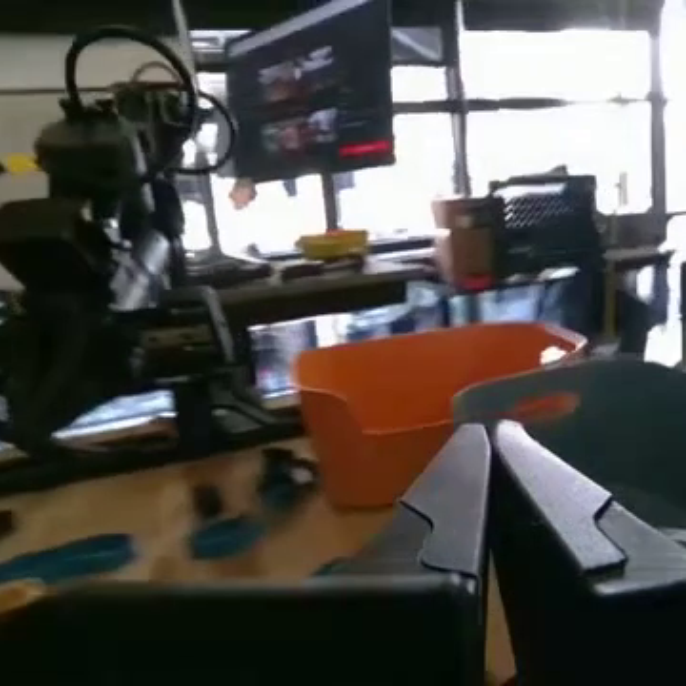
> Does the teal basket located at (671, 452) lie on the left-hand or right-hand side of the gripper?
Right.
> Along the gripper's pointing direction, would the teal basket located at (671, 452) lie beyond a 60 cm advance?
No.
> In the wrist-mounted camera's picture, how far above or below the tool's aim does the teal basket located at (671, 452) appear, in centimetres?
Down 19.8 cm.
